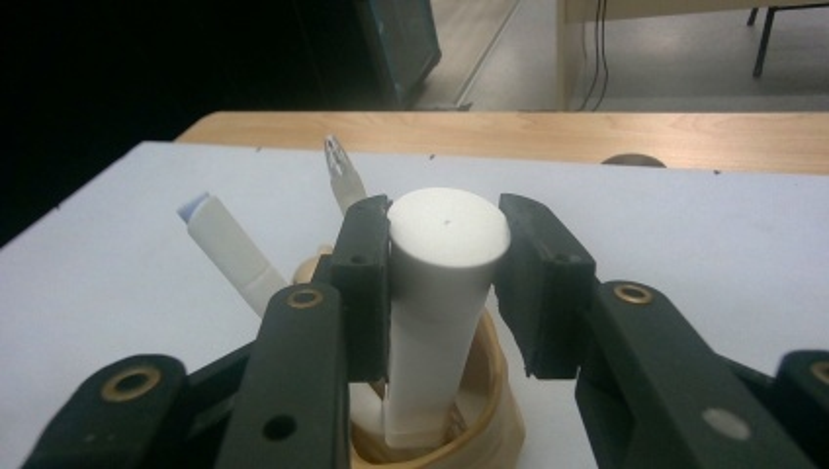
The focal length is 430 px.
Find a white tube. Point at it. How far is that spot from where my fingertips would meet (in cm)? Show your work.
Where the fingertips would meet: at (447, 259), depth ≈ 11.2 cm
White tube: at (219, 237), depth ≈ 12.2 cm
Forward = object depth - fingertip depth = 12.2 - 11.2 = 1.0 cm
Right of the fingertips ≈ -6.4 cm
Down from the fingertips ≈ -0.6 cm
Straight-line distance = √(forward² + right² + down²) = √(1.0² + (-6.4)² + (-0.6)²) = 6.5 cm
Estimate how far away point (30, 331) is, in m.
0.323
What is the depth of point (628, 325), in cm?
6.6
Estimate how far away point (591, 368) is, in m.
0.075
